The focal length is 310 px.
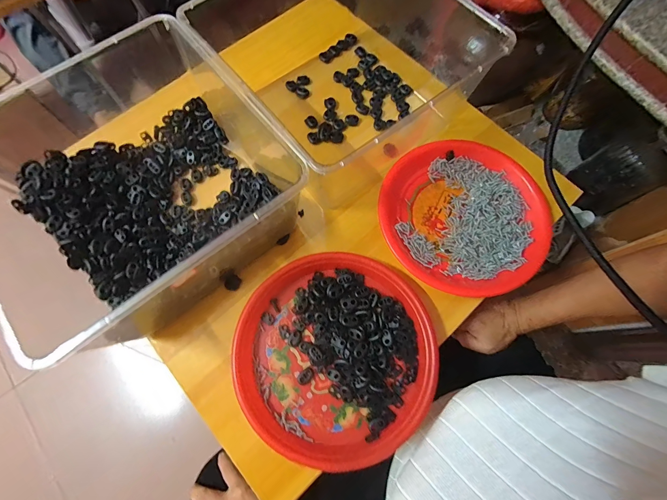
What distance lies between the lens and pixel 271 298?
40.2cm

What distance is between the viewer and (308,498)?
42.5 centimetres

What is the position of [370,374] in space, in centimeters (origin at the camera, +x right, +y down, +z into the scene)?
(4.4, 14.8, 36.7)

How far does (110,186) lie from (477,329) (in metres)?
0.554

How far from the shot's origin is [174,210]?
0.445m

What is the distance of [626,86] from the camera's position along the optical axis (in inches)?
19.58

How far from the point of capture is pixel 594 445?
18.9 cm

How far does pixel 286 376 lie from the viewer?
38.0 centimetres

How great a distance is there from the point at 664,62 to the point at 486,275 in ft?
1.357

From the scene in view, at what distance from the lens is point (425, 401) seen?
1.173 feet

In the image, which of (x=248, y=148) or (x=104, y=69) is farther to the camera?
(x=104, y=69)

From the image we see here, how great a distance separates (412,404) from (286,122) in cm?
43.8

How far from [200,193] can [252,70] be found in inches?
9.14

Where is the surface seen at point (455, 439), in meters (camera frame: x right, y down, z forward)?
(0.106, 0.165, 0.269)

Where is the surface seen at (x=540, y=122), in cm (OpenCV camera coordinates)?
(74.9, -46.1, 111.7)

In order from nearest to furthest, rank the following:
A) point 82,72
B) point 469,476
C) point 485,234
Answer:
1. point 469,476
2. point 485,234
3. point 82,72

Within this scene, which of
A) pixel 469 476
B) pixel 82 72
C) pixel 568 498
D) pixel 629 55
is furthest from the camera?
pixel 82 72

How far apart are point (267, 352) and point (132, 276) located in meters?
0.193

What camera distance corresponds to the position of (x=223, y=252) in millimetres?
372

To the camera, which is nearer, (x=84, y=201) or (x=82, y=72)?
(x=84, y=201)

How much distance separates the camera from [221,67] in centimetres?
35.1

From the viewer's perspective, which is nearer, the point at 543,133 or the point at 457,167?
the point at 457,167

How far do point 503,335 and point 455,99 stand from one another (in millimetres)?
374
